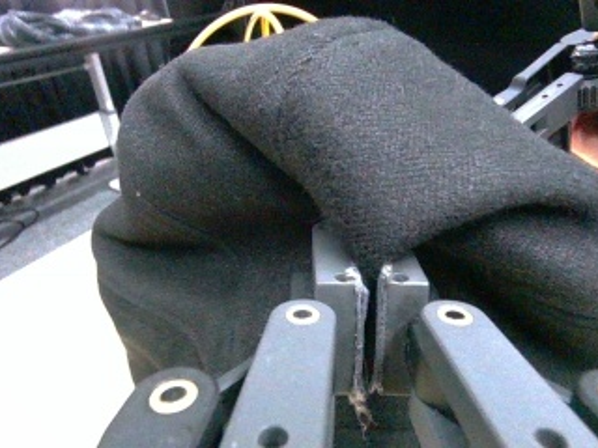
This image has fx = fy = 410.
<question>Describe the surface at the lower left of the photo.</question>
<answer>A bright white, flat surface.</answer>
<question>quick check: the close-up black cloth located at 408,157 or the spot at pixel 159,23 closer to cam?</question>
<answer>The closer one is the close-up black cloth located at 408,157.</answer>
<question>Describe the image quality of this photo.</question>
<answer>Somewhat grainy, with an overexposed white area.</answer>
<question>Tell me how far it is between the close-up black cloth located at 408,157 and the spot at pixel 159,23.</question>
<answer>I get 55.3 in.</answer>
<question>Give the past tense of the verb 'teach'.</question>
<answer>The past tense of 'teach' is 'taught'.</answer>
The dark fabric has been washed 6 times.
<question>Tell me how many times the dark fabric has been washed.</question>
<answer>The dark fabric has been washed 6 times.</answer>
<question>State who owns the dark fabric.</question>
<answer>Can't tell from the photo.</answer>
